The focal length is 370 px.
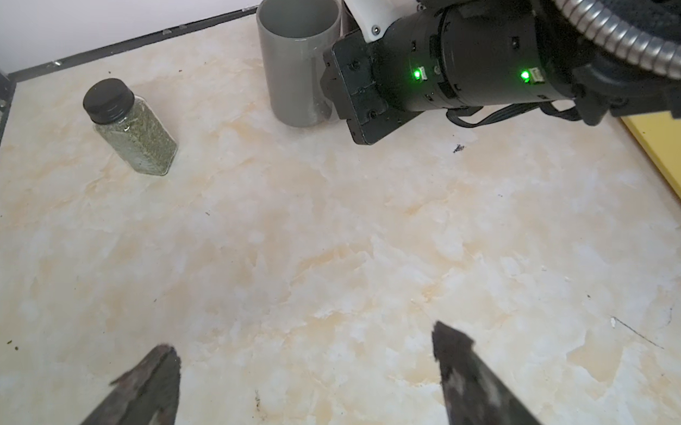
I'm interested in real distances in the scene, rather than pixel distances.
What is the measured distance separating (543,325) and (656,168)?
0.188m

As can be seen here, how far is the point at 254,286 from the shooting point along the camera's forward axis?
1.130ft

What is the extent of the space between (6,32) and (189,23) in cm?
25.0

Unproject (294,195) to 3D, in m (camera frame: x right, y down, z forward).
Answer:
(-0.048, -0.019, 0.377)

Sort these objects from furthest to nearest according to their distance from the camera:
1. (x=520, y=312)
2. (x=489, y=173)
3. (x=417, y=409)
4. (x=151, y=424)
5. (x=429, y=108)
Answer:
1. (x=489, y=173)
2. (x=520, y=312)
3. (x=417, y=409)
4. (x=429, y=108)
5. (x=151, y=424)

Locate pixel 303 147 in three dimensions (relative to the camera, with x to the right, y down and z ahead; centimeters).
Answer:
(-4.2, -6.9, 39.9)

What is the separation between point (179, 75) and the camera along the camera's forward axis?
453mm

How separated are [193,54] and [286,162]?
22.3 centimetres

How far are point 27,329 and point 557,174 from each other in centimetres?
52.5

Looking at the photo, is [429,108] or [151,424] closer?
[151,424]

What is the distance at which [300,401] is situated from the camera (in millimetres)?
309

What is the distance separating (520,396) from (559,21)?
261mm

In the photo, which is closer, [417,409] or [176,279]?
[417,409]

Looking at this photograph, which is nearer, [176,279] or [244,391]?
[244,391]

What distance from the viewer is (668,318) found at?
32.4 centimetres

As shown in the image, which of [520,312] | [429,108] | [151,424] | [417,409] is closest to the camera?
[151,424]

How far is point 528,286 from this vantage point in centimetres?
33.6

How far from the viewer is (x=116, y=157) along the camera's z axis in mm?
406

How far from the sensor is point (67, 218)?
37.8 cm

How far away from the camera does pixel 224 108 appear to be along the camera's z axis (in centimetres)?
42.7

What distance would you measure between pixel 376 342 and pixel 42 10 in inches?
22.69

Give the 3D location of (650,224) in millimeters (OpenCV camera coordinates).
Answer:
(268, 7, 351)

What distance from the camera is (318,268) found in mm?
348
